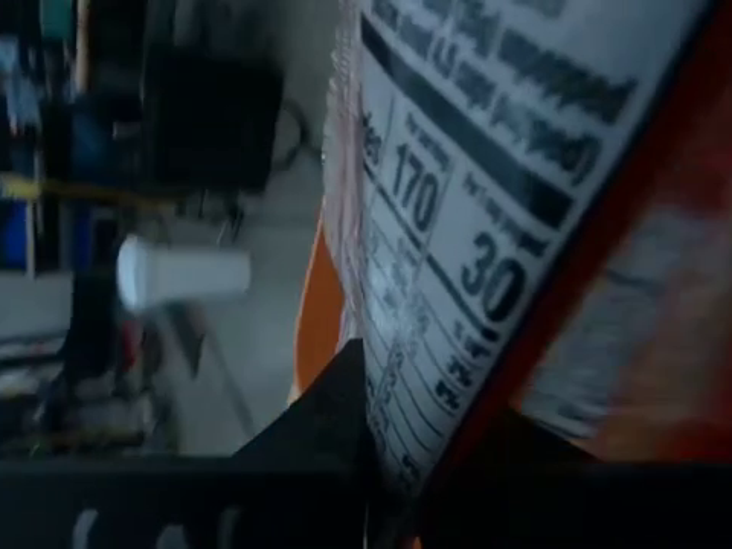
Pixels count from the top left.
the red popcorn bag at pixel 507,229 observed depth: 0.05 metres
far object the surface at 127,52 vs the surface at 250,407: the surface at 250,407
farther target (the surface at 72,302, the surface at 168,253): the surface at 72,302
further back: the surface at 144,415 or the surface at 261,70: the surface at 144,415
